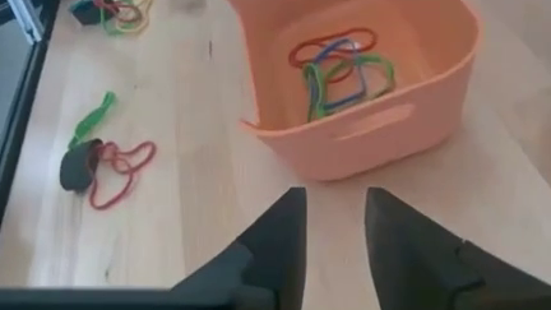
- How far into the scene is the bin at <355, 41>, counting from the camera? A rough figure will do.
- 14 inches
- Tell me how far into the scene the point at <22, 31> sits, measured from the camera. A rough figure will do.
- 25 inches
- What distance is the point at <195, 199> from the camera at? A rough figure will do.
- 13 inches
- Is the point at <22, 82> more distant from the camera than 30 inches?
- no
